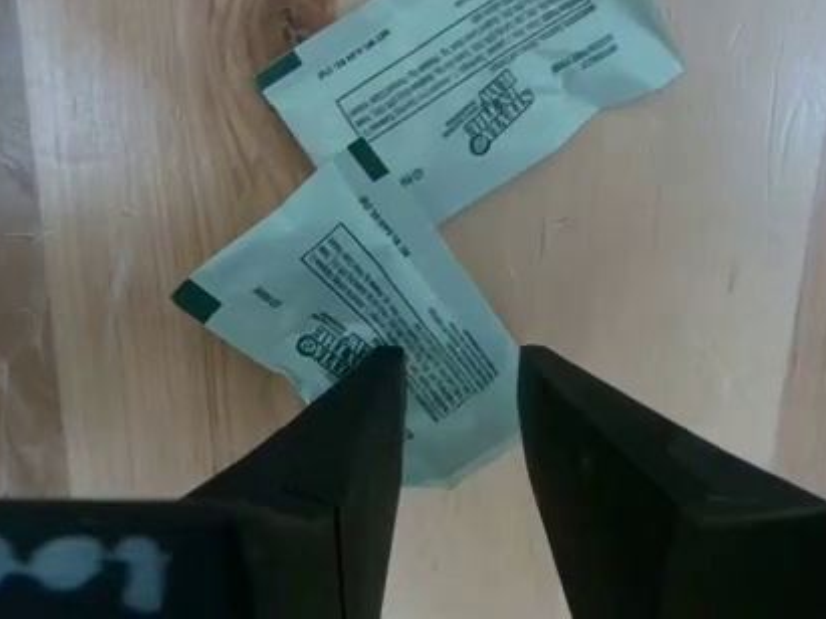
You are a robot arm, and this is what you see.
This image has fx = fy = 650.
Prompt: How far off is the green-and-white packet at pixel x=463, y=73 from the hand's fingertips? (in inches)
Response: It's 1.9 inches.

